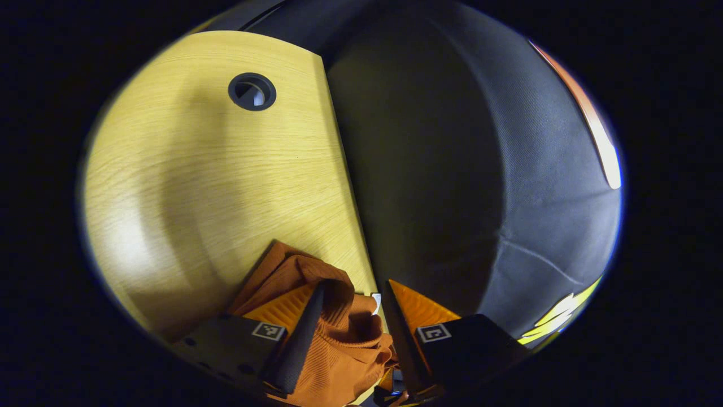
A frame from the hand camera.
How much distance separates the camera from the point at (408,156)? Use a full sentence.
The depth of the point at (408,156) is 0.193 m.

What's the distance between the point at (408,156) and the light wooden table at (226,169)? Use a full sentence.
Taking depth into account, the point at (408,156) and the light wooden table at (226,169) are 0.191 m apart.

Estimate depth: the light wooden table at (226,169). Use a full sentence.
From where the picture was taken, the light wooden table at (226,169) is about 0.131 m away.

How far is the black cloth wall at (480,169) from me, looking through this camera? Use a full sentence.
From where the picture was taken, the black cloth wall at (480,169) is about 0.146 m away.

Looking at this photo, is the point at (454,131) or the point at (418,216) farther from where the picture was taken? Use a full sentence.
Of the point at (454,131) and the point at (418,216), the one farther from the camera is the point at (418,216).

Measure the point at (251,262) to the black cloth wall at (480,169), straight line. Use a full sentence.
The distance from the point at (251,262) to the black cloth wall at (480,169) is 0.248 m.

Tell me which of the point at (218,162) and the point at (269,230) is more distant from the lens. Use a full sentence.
Of the two, the point at (218,162) and the point at (269,230), the farther is the point at (269,230).

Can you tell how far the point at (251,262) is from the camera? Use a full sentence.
The point at (251,262) appears at a camera distance of 0.148 m.

